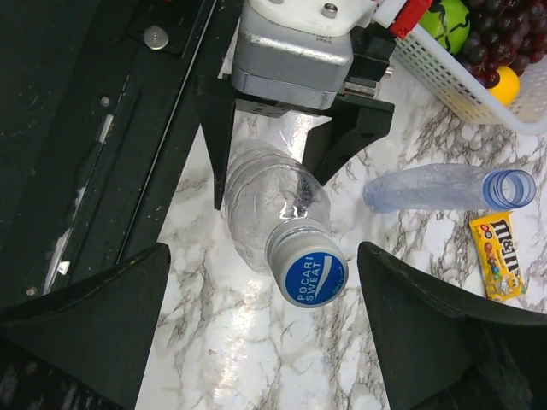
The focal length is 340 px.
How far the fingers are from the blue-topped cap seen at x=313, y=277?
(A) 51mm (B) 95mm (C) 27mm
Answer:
C
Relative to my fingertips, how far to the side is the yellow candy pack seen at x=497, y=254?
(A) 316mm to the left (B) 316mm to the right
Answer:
B
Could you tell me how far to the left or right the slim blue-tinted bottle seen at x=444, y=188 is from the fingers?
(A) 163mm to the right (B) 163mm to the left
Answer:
A
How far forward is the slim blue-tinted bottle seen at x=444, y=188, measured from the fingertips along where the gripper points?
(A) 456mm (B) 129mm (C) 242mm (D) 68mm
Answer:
B
